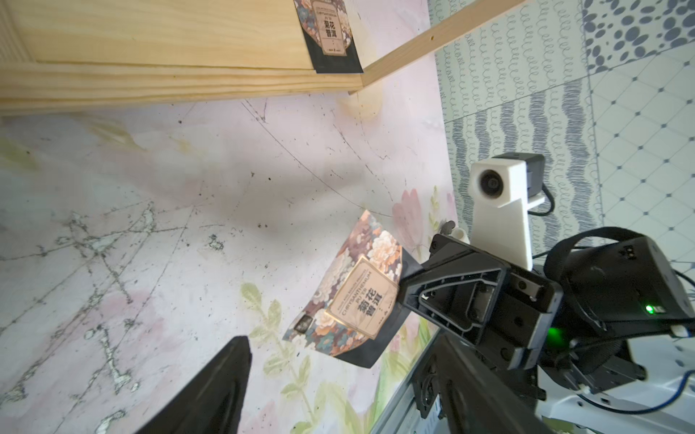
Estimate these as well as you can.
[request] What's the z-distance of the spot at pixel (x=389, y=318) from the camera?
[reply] 16.9cm
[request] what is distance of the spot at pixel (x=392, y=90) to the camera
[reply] 41.6cm
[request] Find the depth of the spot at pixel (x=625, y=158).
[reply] 46.9cm
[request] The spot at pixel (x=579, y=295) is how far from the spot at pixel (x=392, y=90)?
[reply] 35.4cm
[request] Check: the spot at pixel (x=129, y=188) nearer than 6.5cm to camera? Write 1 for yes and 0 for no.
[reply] 0
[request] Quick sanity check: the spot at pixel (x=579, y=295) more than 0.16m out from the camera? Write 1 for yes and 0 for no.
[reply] 1
